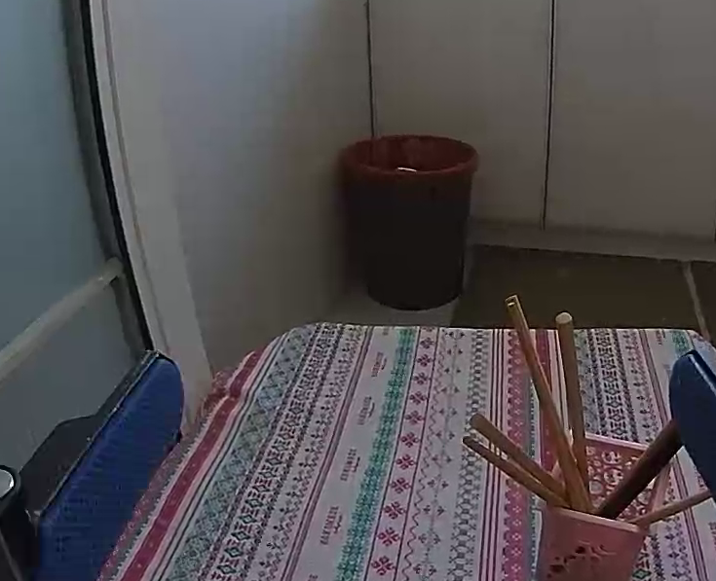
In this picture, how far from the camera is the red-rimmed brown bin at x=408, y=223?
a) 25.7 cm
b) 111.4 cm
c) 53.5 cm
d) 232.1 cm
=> b) 111.4 cm
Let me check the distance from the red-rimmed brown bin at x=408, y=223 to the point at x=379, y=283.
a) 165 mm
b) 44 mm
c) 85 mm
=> a) 165 mm
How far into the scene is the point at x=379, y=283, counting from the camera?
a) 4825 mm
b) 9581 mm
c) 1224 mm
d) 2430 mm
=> c) 1224 mm
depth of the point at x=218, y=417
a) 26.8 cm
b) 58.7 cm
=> b) 58.7 cm
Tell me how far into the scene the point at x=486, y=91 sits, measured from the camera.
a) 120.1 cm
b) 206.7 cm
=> a) 120.1 cm
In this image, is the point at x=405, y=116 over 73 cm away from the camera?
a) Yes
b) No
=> a) Yes
